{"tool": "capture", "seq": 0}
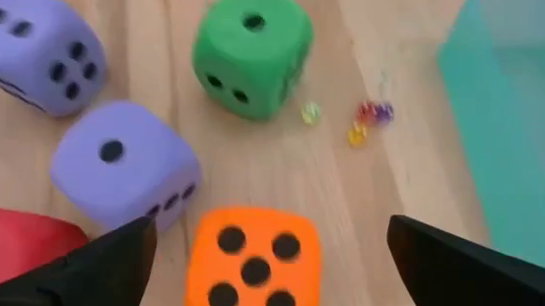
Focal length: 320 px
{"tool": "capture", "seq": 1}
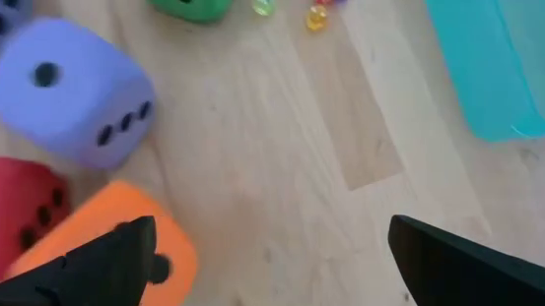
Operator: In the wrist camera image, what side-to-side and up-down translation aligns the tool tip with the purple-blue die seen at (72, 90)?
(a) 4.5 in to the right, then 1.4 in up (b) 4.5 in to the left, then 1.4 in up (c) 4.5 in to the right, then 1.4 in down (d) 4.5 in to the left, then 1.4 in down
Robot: (b) 4.5 in to the left, then 1.4 in up
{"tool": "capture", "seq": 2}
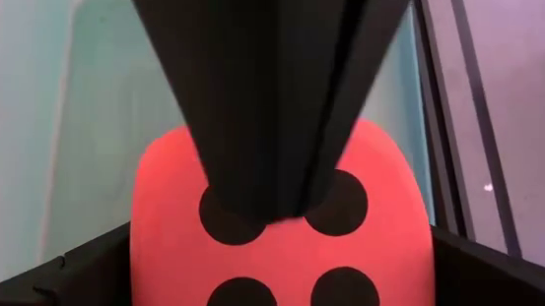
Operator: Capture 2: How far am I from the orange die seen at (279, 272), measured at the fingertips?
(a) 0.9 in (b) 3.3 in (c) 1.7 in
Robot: (a) 0.9 in
